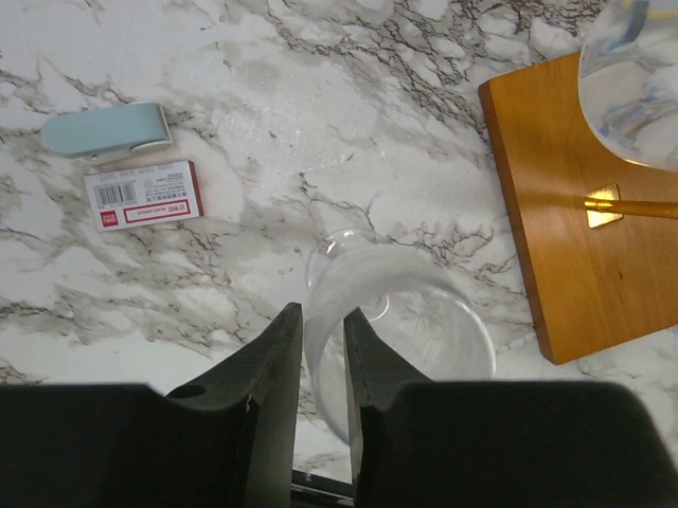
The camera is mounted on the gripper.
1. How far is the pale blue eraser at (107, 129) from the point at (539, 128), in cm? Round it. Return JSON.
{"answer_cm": 27}
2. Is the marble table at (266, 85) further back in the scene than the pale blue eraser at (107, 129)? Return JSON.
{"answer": true}
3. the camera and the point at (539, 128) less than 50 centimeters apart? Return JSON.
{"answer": true}
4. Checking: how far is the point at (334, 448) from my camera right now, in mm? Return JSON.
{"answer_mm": 326}
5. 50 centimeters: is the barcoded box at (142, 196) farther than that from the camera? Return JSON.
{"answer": false}
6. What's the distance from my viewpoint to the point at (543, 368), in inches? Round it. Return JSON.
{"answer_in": 13}
